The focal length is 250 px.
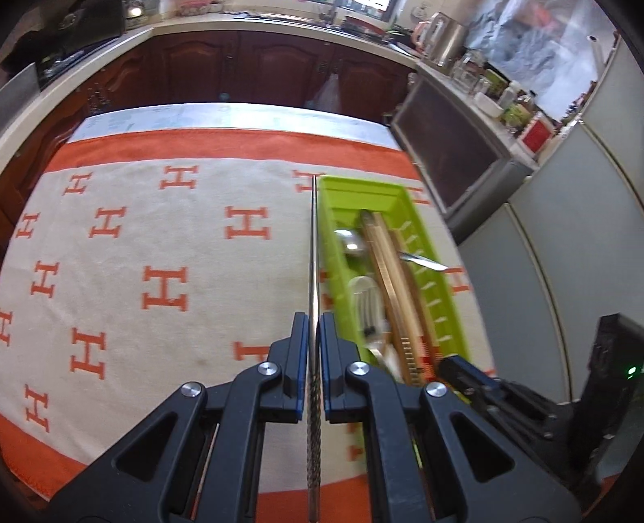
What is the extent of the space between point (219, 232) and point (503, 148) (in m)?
0.70

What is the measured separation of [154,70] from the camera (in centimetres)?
58.7

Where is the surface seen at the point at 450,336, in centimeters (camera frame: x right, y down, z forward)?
(13.2, 7.8, 22.5)

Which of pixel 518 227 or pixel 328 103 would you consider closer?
pixel 518 227

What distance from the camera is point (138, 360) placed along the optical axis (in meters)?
0.16

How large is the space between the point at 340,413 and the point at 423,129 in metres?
1.00

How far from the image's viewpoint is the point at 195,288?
0.21 meters

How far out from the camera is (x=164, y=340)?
17.9cm

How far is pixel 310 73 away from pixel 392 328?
3.220 feet

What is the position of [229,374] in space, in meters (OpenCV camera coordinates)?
(-0.077, 0.095, 0.184)

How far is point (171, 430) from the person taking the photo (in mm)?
53

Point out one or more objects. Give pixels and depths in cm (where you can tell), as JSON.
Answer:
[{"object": "metal chopstick", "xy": [313, 249]}, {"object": "green utensil tray", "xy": [444, 297], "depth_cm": 23.7}]

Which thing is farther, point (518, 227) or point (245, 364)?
point (518, 227)

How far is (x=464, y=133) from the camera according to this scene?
626mm

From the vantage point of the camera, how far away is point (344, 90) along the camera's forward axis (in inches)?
34.31

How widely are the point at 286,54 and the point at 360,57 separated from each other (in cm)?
29.2

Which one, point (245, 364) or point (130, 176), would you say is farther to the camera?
point (130, 176)

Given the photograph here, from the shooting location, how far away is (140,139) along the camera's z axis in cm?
27.7
